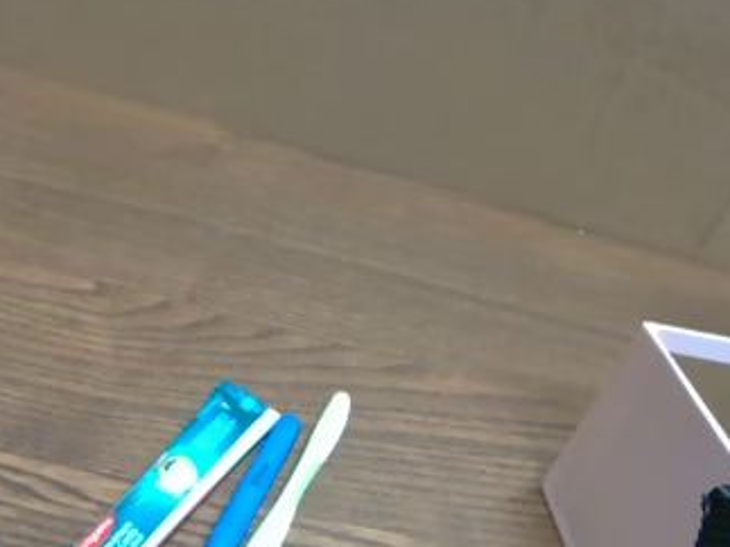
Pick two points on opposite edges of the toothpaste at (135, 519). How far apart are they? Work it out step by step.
True size ≈ 2.0 cm
Opposite edges: (117, 503), (159, 541)
Size in the image = √((159 - 117)² + (541 - 503)²) = 57 px
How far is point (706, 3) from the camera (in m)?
0.545
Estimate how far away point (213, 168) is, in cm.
53.5
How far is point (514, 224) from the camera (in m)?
0.611
